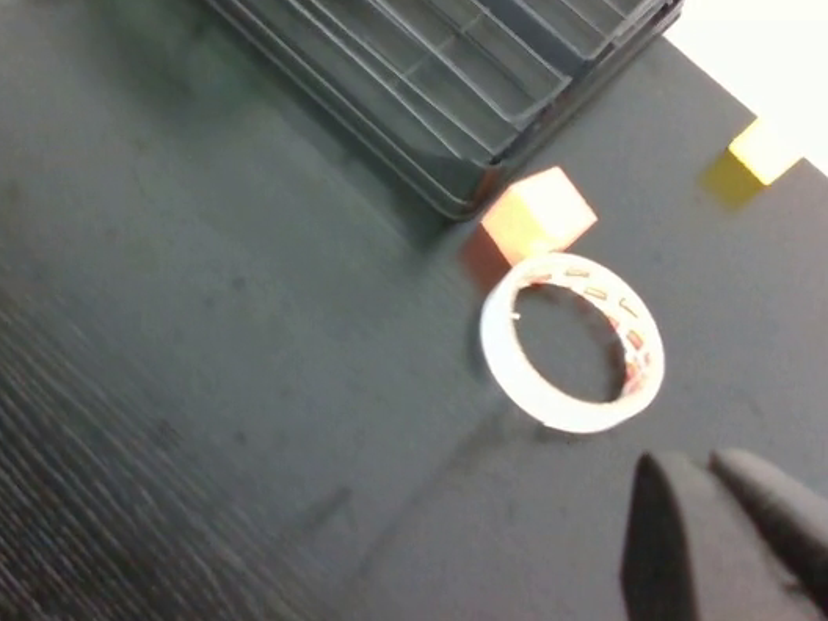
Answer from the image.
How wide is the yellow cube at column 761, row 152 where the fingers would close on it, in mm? ~37 millimetres
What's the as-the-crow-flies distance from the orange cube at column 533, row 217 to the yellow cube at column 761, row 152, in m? ~0.222 metres
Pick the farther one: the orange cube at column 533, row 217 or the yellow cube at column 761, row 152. the yellow cube
